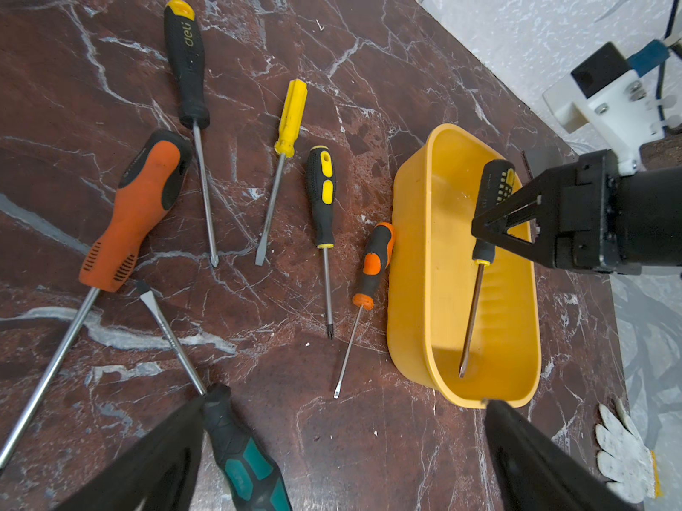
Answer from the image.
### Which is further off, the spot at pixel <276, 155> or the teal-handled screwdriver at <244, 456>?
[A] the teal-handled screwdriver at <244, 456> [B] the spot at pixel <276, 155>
B

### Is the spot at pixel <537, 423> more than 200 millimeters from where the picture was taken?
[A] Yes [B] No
A

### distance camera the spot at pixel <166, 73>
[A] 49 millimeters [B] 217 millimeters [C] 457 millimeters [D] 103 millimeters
B

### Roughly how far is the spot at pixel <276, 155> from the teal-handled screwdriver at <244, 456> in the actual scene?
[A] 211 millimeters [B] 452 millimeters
A

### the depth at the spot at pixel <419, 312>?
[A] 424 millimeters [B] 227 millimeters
B

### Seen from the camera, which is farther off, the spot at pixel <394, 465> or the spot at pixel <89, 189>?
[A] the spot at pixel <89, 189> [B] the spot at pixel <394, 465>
B

